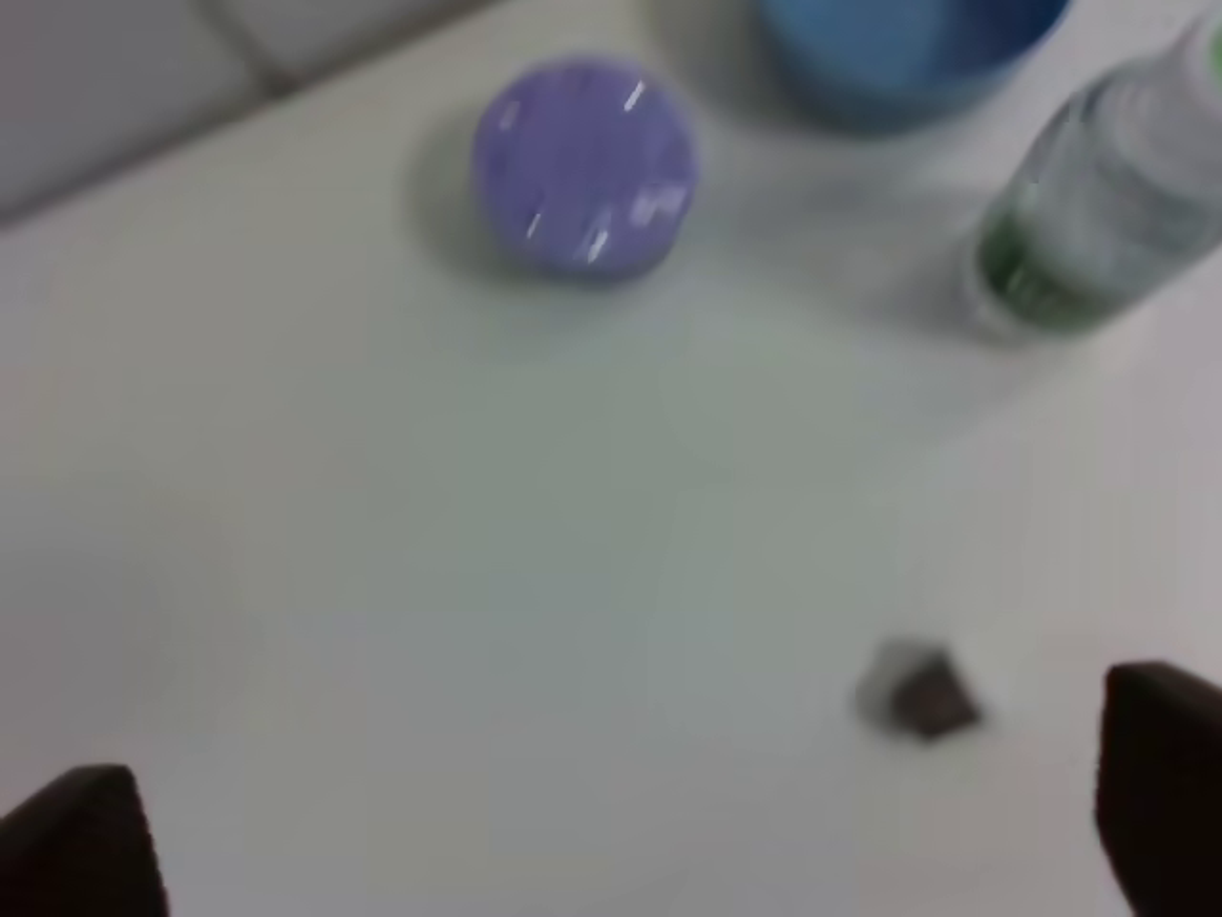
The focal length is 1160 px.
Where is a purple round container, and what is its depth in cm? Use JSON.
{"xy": [583, 167], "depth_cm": 37.4}
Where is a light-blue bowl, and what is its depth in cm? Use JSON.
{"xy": [907, 46], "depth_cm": 42.9}
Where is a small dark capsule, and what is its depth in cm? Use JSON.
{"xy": [930, 698], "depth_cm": 37.7}
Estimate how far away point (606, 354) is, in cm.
42.5
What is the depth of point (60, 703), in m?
0.42
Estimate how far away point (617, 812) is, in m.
0.40
